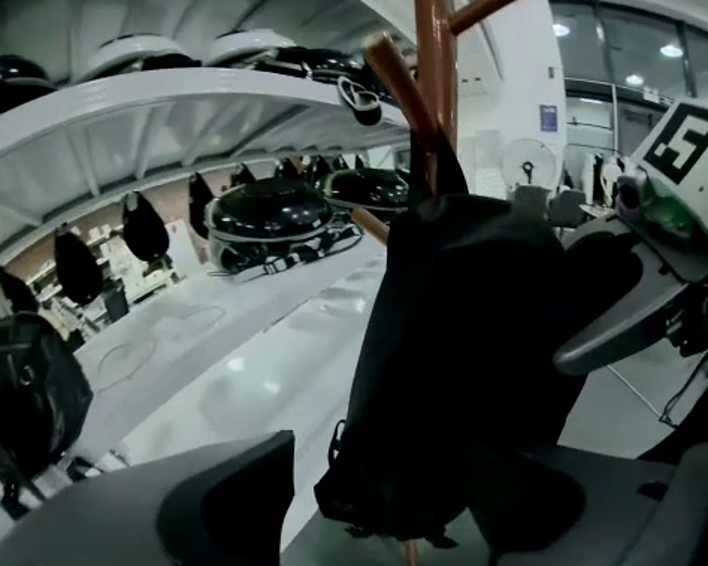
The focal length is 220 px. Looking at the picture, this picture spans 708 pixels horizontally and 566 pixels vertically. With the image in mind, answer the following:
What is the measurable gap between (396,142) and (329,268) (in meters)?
1.155

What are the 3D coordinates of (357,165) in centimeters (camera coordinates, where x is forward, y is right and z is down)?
(153.7, 1.5, -83.4)

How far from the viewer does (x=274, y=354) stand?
0.933 m

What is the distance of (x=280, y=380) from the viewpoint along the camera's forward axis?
2.584 ft

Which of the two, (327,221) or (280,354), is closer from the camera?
(327,221)

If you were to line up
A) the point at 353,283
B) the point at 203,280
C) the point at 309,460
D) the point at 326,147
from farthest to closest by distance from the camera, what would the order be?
the point at 353,283
the point at 326,147
the point at 203,280
the point at 309,460

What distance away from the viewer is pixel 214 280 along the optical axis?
0.621 meters

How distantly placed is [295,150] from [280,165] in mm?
106

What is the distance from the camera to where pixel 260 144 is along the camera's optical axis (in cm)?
84.4

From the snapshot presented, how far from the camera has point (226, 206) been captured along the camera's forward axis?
24.00 inches

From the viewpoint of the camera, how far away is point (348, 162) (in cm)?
148.3

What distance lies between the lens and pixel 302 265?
58.2cm

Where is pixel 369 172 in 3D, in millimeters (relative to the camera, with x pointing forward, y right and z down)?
(934, 60, -474)

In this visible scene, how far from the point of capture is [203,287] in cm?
58.5

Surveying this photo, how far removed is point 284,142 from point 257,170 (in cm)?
20.4

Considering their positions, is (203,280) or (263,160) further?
(263,160)

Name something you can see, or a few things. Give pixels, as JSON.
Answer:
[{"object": "pole", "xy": [427, 41]}, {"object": "backpack", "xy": [468, 353]}]

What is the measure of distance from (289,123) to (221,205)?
1.022 feet
